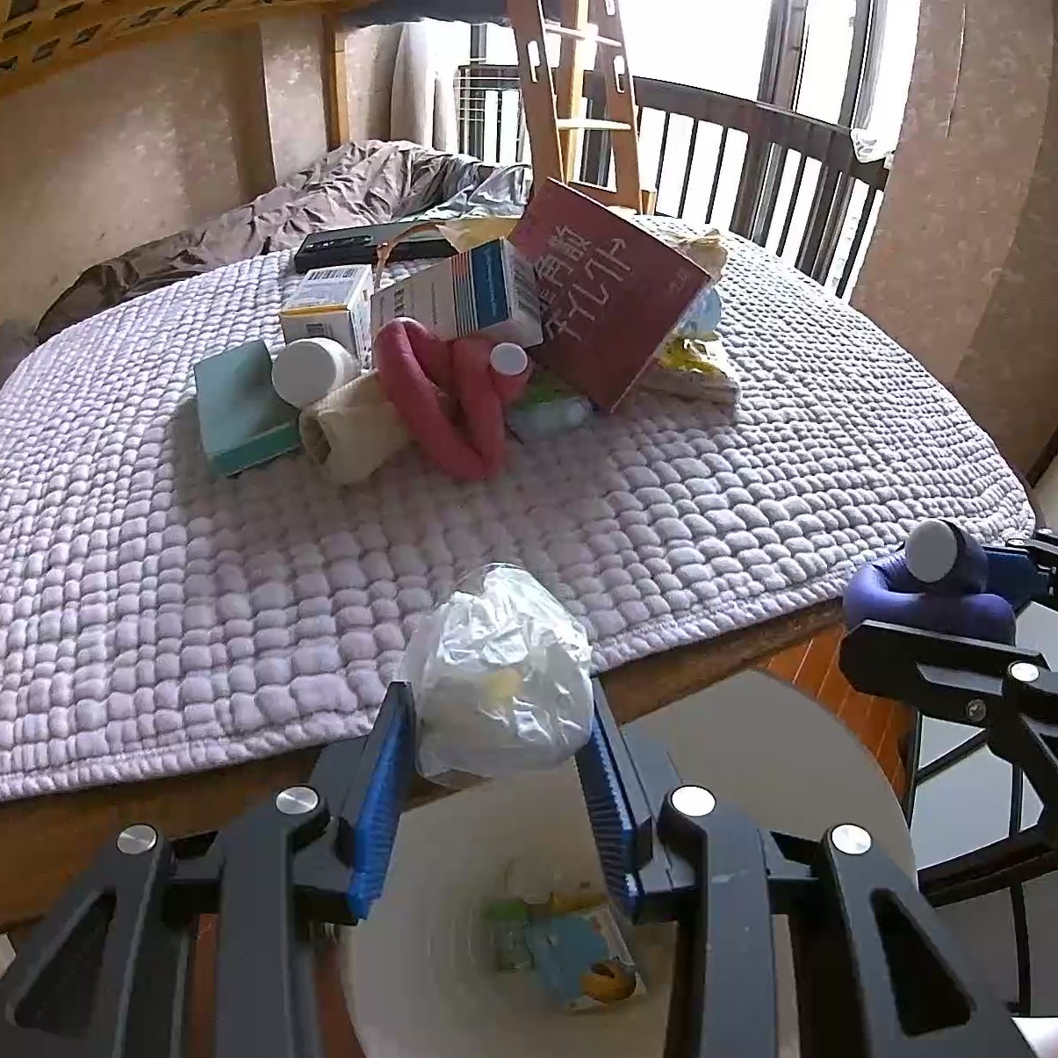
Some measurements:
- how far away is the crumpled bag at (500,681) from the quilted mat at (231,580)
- 120 millimetres
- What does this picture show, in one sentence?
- A gripper holds a crumpled clear plastic item over a round container, beside a quilted surface with a pile of assorted objects on it.
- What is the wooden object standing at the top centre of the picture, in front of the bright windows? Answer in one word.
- Ladder
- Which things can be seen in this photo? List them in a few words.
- Boxes, red book, pink twisted tube, ladder, quilted cover, gripper, clear plastic
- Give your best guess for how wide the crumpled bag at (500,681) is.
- 37 millimetres
